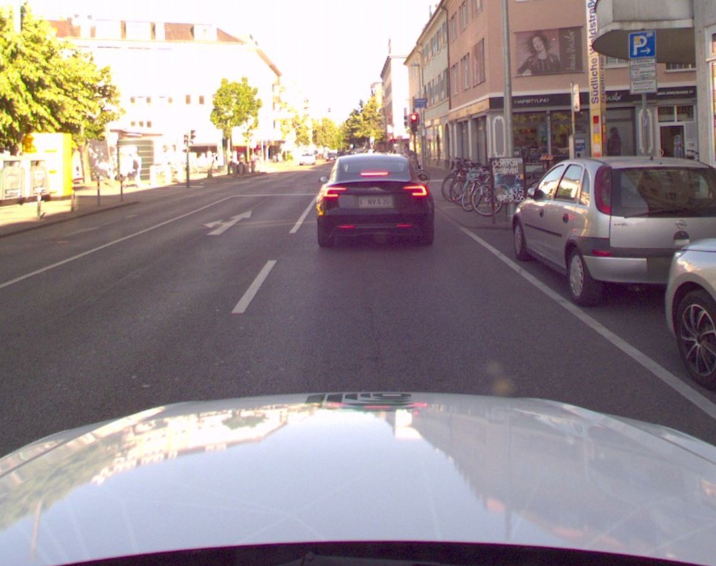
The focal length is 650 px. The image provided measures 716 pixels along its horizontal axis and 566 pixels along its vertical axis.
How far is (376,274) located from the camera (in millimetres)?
7965

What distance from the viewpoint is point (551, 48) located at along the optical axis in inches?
1135

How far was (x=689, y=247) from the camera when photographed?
176 inches

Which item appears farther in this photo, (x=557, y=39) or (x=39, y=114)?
(x=557, y=39)

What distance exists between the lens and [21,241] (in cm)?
1334

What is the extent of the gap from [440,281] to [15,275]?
5.69 metres

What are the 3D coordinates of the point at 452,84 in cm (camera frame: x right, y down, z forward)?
(631, -1284, 4112)

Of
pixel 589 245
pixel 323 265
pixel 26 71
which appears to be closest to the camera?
pixel 589 245

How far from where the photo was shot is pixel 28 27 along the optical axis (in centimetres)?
2250

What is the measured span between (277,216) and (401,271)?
24.8 feet

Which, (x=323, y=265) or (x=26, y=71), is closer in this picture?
(x=323, y=265)

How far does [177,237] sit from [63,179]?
14.0 m

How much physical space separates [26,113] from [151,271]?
15311mm

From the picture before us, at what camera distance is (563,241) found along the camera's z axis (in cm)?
671

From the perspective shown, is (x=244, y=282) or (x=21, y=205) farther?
(x=21, y=205)

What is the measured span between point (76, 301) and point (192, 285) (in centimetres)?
124

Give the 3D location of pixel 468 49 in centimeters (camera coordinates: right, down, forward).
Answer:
(626, -1284, 3470)

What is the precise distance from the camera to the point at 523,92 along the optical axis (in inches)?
1165

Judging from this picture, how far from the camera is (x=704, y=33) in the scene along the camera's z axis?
1161 centimetres

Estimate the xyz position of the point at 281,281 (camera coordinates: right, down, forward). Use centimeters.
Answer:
(-90, -4, 776)

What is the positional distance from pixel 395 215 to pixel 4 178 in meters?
15.4

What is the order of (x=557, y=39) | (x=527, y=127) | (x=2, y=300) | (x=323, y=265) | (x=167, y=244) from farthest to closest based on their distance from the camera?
(x=527, y=127), (x=557, y=39), (x=167, y=244), (x=323, y=265), (x=2, y=300)

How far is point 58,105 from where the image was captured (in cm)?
2381
